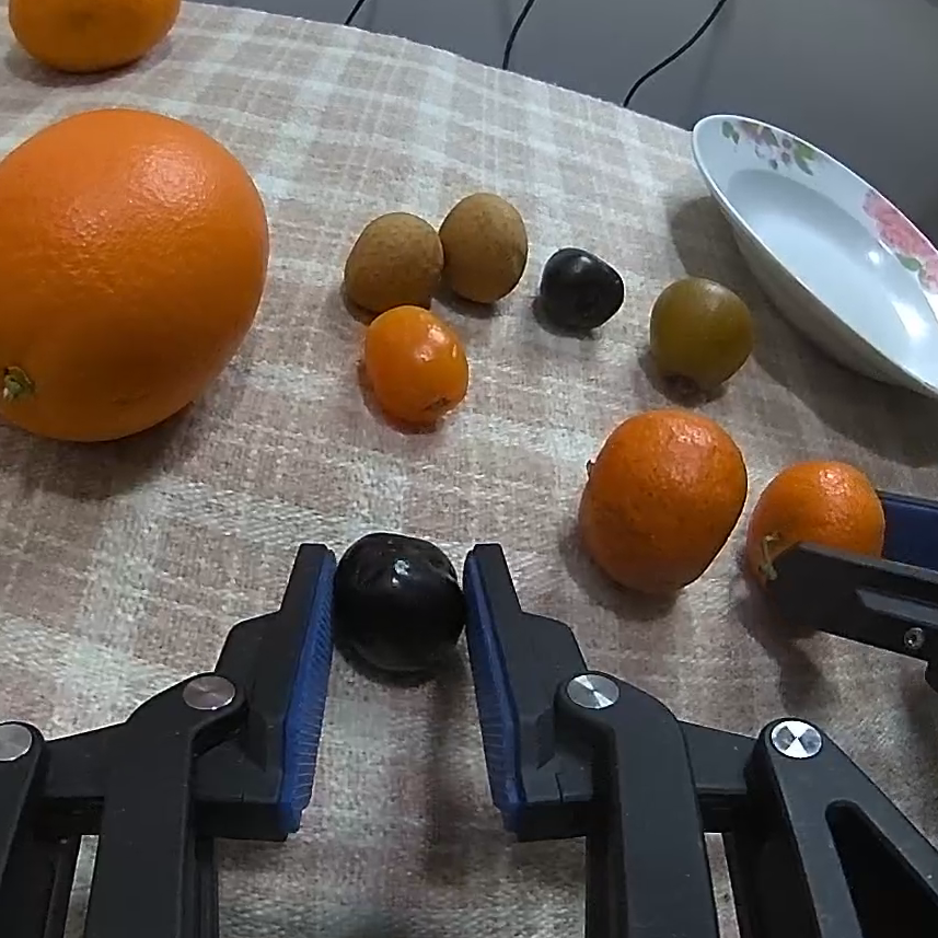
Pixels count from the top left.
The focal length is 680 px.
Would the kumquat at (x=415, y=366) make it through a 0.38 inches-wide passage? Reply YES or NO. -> NO
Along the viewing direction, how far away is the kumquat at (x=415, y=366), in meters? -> 0.151
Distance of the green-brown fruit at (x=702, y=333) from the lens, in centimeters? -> 17.8
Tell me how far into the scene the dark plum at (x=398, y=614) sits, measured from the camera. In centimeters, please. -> 11.0
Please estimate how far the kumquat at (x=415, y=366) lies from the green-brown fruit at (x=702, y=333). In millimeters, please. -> 88
